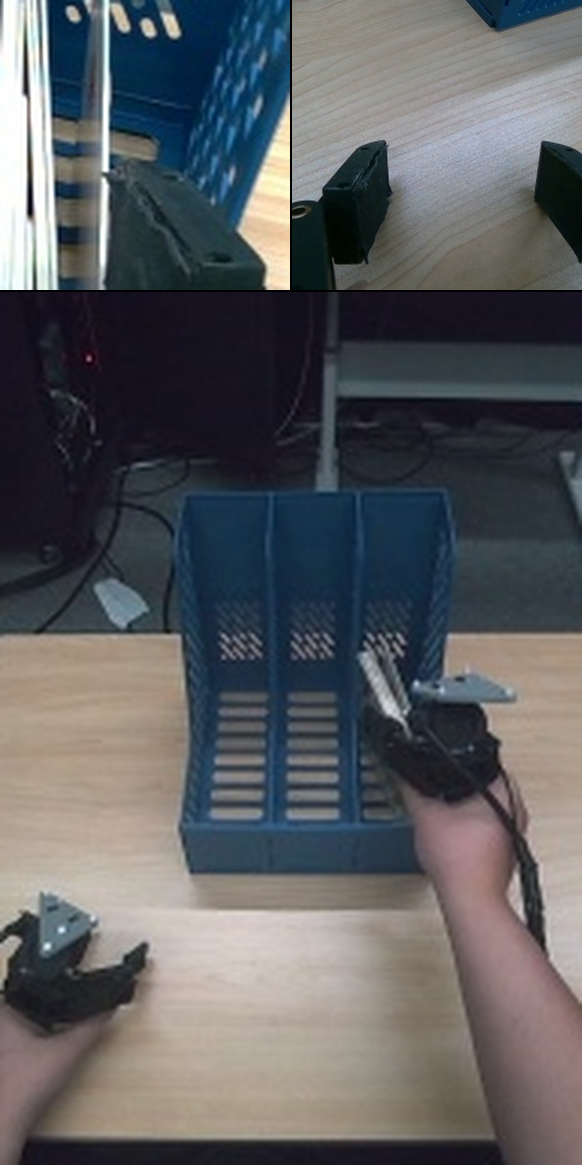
Which sits closer to the camera, the spot at pixel (222,285) or the spot at pixel (258,25), in this frame? Answer: The spot at pixel (222,285).
Tell me how far into the scene the spot at pixel (285,86) sits, measured from the camera. Answer: Approx. 5.5 inches.
In this picture, how far from the camera is the spot at pixel (288,191)? Answer: Approx. 12.3 inches.
The spot at pixel (125,7) and the spot at pixel (234,267): which is further from the camera? Answer: The spot at pixel (125,7).
please estimate depth for the spot at pixel (158,25) Answer: Approx. 11.1 inches.
